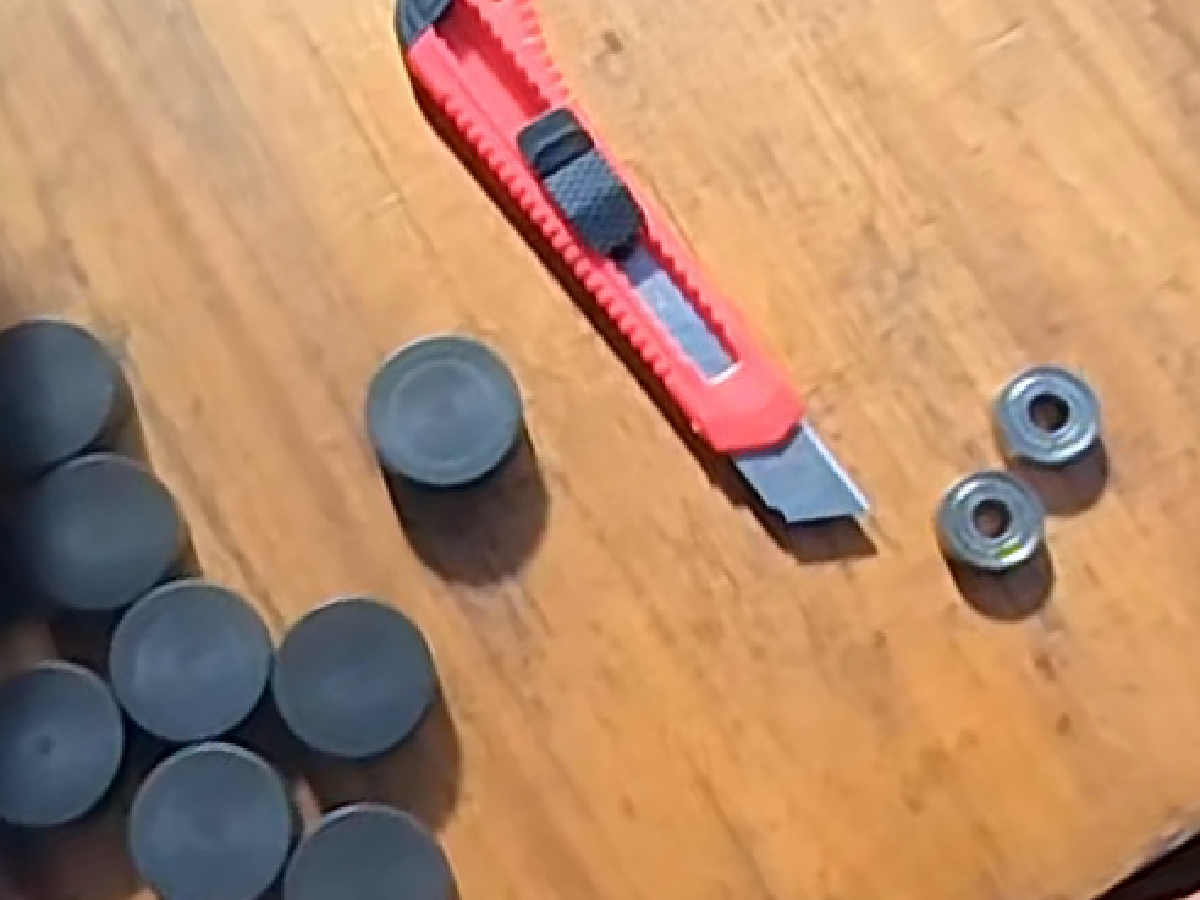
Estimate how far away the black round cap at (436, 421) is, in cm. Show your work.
Opposite edges: (364, 411), (524, 412)
Physical size: about 3.5 cm
Size in the image = sqrt((524 - 364)^2 + (412 - 411)^2) = 160 px
Focal length: about 1620 px
Depth = focal length * physical size / size in the image = 1620 * 3.5 / 160 = 35.4 cm
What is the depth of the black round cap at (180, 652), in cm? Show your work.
Opposite edges: (107, 661), (272, 661)
Physical size: about 3.5 cm
Size in the image = 272 - 107 = 165 px
Depth = focal length * physical size / size in the image = 1620 * 3.5 / 165 = 34.4 cm
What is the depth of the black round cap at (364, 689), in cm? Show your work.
Opposite edges: (271, 679), (437, 679)
Physical size: about 3.5 cm
Size in the image = 437 - 271 = 166 px
Depth = focal length * physical size / size in the image = 1620 * 3.5 / 166 = 34.2 cm
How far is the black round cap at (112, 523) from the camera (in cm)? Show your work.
Opposite edges: (16, 531), (185, 531)
Physical size: about 3.6 cm
Size in the image = 185 - 16 = 169 px
Depth = focal length * physical size / size in the image = 1620 * 3.6 / 169 = 34.5 cm
